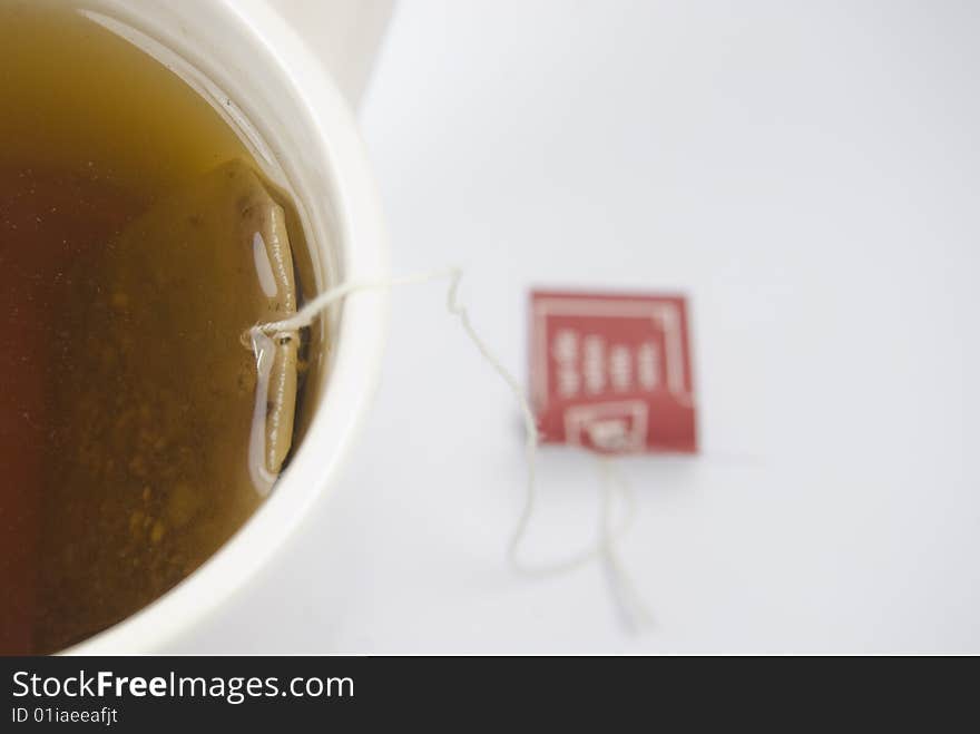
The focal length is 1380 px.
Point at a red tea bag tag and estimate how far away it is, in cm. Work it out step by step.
Location: (613, 371)
Edge pixels: (532, 302), (695, 442)
Apparent size = √((695 - 532)² + (442 - 302)²) = 215 px
Real size ≈ 3.7 cm
Distance from the camera = focal length · real size / apparent size = 1380 · 3.7 / 215 = 23.7 cm
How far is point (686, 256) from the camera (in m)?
0.245
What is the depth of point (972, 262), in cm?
25.2
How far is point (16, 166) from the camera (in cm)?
18.6
